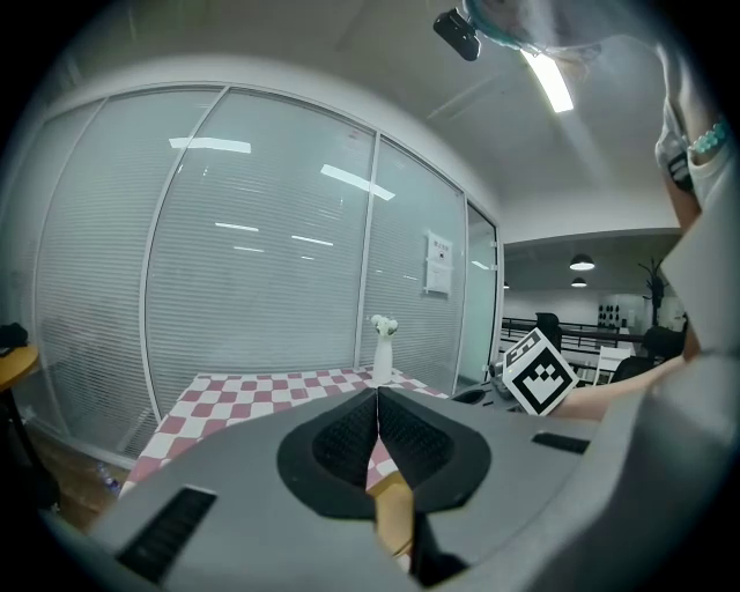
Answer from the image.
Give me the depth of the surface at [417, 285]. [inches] Around 48.0 in
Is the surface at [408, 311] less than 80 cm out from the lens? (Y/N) N
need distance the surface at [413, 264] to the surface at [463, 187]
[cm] Around 119.7 cm
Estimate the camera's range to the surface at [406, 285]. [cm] Around 116.3 cm
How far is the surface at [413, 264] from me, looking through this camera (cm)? Around 119.3 cm
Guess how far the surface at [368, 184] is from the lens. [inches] Around 39.3 in
